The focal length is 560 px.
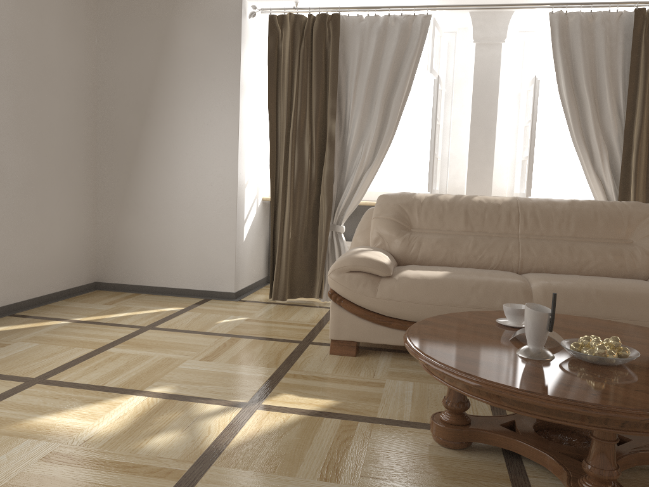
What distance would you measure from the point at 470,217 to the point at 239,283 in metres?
1.95

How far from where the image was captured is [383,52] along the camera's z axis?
423 cm

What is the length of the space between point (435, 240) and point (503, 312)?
102 centimetres

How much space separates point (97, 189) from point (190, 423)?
2.98 m

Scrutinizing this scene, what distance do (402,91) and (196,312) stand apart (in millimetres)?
2198

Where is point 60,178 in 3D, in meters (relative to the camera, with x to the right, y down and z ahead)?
(-1.93, -0.47, 4.11)

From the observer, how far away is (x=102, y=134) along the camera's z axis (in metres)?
4.49

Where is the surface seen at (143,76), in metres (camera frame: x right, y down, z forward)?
(-1.41, -1.30, 4.39)

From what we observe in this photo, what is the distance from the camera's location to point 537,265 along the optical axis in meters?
3.30

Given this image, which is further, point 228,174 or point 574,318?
point 228,174

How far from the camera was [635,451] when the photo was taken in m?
1.84

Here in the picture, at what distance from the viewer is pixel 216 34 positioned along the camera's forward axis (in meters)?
4.25

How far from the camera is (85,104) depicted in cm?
435

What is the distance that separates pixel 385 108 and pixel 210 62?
137cm

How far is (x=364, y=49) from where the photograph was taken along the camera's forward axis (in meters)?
4.23

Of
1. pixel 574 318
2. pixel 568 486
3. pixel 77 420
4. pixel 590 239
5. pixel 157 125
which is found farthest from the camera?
pixel 157 125

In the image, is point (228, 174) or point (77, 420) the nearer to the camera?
point (77, 420)

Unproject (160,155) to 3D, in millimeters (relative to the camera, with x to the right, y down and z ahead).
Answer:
(-1287, -695, 4416)

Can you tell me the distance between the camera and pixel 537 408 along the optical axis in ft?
4.94

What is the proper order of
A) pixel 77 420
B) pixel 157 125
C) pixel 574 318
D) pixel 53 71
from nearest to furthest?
pixel 77 420
pixel 574 318
pixel 53 71
pixel 157 125

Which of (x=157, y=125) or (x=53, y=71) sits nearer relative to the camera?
(x=53, y=71)

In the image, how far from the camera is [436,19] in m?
4.57

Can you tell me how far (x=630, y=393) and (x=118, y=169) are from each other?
158 inches
